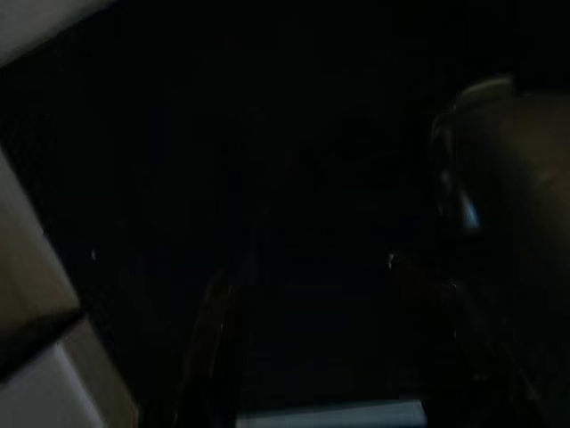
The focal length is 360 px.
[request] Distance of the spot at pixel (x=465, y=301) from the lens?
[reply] 3 inches.
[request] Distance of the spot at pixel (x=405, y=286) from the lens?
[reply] 4 inches.
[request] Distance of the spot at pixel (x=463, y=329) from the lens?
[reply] 3 inches.
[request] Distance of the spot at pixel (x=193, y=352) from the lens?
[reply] 3 inches.
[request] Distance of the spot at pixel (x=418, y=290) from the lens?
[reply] 3 inches.
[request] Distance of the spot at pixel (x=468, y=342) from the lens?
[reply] 3 inches.
